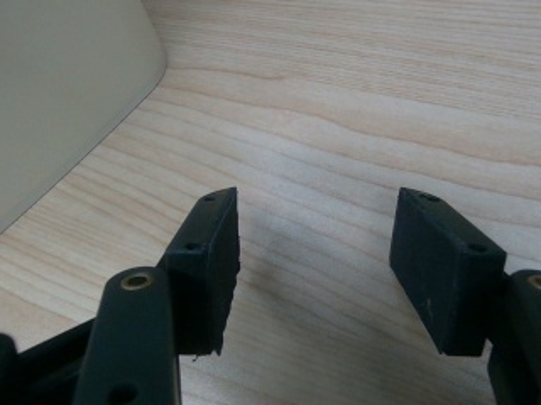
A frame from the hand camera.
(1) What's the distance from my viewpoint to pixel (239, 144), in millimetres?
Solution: 143
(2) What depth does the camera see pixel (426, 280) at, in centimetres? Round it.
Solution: 8
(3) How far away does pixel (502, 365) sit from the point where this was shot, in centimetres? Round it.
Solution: 6
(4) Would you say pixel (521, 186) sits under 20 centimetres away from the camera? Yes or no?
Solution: Yes
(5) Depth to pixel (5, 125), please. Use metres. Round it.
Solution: 0.13
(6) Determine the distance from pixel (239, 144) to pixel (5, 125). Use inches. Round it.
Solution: 3
